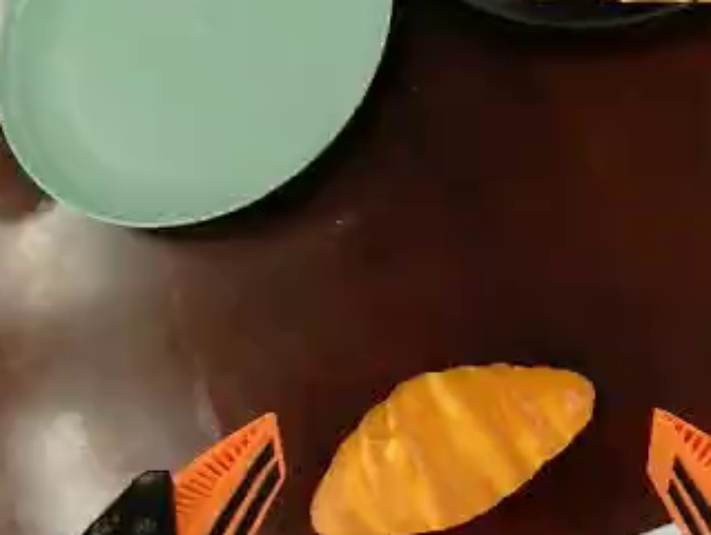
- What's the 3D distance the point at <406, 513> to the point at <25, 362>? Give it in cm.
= 25.3
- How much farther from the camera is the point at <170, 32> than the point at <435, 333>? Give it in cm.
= 9.1
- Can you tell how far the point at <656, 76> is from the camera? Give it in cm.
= 26.2
